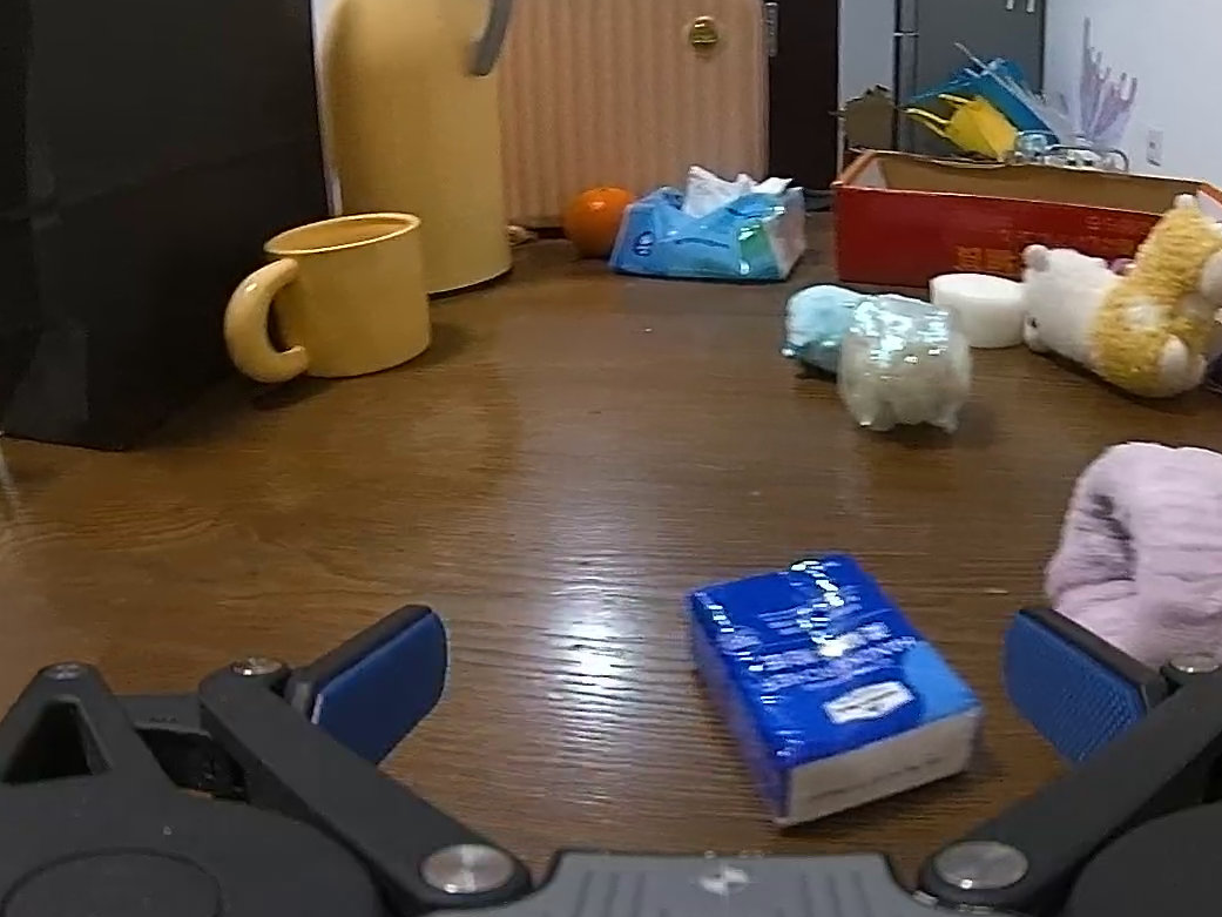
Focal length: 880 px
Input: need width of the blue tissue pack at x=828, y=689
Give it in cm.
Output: Best guess: 5.8 cm.
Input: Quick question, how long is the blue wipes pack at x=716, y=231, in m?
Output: Roughly 0.139 m.
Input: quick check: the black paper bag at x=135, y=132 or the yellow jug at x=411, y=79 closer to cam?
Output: I'd say the black paper bag.
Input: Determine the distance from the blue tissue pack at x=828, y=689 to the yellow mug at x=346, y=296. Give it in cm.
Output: Roughly 37.0 cm in a straight line.
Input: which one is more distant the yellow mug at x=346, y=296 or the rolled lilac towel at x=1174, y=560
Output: The farther one is the yellow mug.
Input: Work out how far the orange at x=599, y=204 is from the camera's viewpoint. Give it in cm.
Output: Approximately 70.2 cm.
